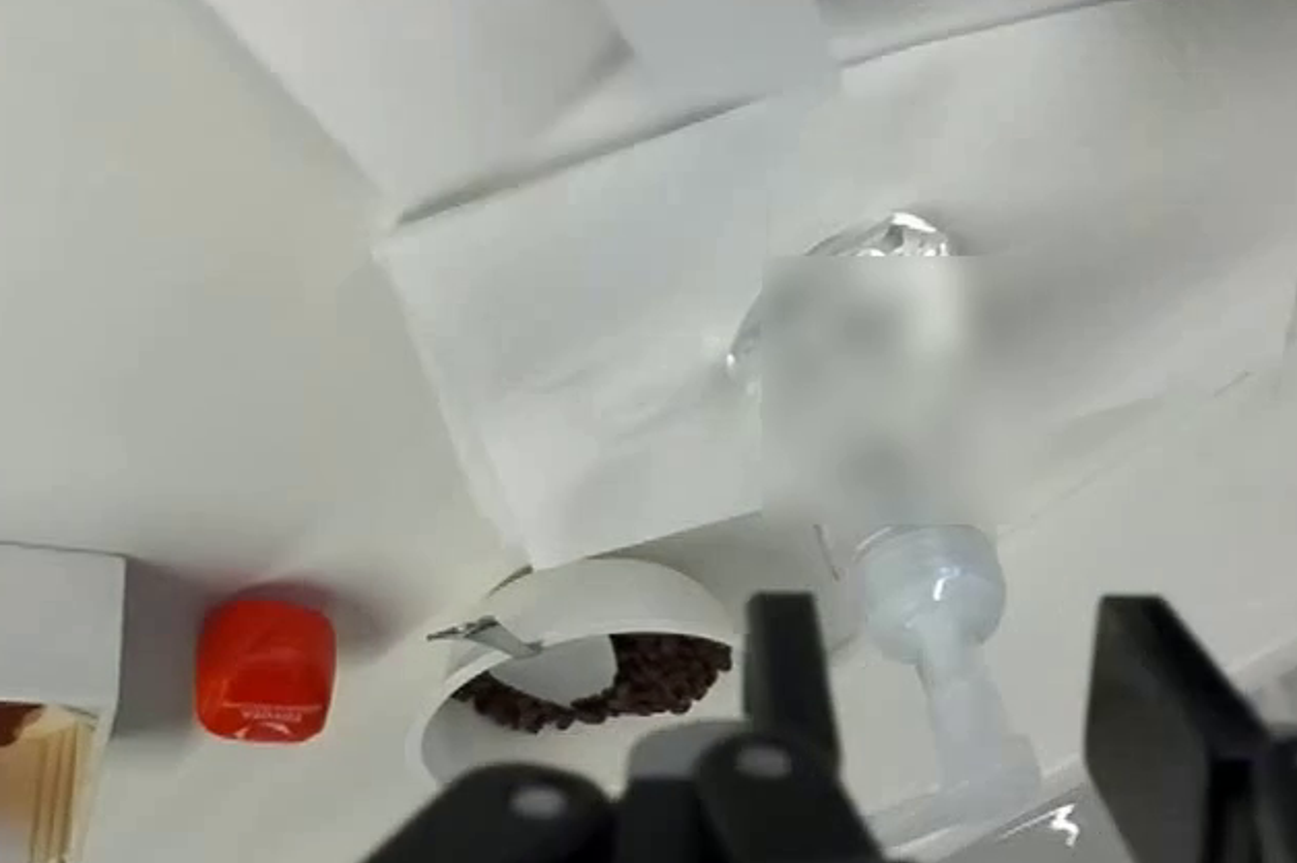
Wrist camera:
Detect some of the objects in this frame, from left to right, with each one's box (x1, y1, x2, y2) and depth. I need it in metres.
red plastic container: [194, 597, 337, 743], 0.554 m
white cup: [405, 557, 739, 793], 0.559 m
coffee beans: [456, 634, 733, 733], 0.635 m
clear plastic bottle: [731, 215, 1041, 855], 0.461 m

